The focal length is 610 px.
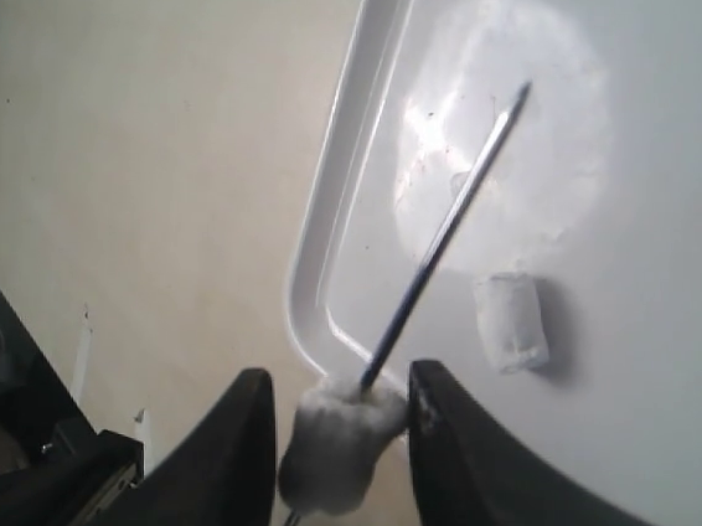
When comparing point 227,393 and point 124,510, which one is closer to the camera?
point 124,510

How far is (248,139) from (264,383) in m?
0.220

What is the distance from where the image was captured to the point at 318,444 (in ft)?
0.345

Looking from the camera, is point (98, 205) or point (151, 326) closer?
point (151, 326)

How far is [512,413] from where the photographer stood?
0.639 feet

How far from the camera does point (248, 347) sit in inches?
11.95

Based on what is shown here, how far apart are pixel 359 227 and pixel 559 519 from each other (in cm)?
18.5

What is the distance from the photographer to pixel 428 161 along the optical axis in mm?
221

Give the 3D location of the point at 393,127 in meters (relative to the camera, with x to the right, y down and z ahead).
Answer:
(0.016, -0.052, 0.234)

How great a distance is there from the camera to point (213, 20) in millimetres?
334

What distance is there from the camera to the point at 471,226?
8.15 inches

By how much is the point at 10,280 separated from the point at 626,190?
1.947 feet

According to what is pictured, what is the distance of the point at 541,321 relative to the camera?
7.43 inches

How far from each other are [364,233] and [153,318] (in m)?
0.190

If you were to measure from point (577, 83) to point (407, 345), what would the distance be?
10.5 centimetres

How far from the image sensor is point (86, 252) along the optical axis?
0.459 meters

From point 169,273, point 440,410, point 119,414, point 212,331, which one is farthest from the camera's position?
point 119,414

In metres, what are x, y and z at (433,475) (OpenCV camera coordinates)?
(0.013, 0.034, 0.099)

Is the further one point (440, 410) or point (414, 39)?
point (414, 39)

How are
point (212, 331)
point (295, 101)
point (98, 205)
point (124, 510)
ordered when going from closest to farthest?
point (124, 510) < point (295, 101) < point (212, 331) < point (98, 205)

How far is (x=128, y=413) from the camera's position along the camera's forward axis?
399mm

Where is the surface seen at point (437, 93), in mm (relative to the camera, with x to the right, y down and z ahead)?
(31, -61, 219)

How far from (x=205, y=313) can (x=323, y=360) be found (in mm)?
105
